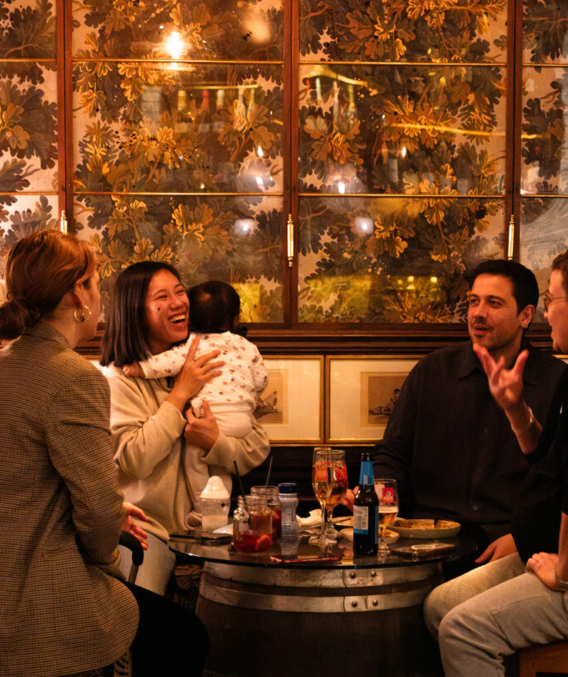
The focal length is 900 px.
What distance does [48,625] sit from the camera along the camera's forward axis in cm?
205

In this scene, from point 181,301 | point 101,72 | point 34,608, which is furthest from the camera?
point 101,72

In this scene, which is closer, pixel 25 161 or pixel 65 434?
pixel 65 434

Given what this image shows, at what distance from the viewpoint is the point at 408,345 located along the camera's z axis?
441 centimetres

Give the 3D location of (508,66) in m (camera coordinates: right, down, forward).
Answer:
(1.12, -1.36, 4.40)

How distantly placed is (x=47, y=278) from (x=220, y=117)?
2.37m

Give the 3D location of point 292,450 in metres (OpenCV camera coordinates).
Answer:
(0.04, 0.55, 4.43)

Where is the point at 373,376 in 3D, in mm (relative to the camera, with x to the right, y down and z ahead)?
(445, 186, 4443)

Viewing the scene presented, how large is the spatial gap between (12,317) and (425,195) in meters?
2.72

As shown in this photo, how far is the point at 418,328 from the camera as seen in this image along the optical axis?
4449mm

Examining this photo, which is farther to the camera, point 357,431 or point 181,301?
point 357,431

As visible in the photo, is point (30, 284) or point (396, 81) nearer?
point (30, 284)

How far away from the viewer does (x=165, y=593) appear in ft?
10.9

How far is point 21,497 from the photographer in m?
2.08

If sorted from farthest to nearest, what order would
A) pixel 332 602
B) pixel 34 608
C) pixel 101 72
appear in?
pixel 101 72 > pixel 332 602 > pixel 34 608

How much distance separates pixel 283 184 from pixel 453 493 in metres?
1.76

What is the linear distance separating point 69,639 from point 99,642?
0.24 feet

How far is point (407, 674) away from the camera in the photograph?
8.69 ft

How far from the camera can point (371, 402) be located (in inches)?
175

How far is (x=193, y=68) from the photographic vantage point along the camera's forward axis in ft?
14.4

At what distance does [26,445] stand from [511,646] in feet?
4.84

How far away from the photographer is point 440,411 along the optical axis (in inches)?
145

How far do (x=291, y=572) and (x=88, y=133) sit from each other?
2.66m
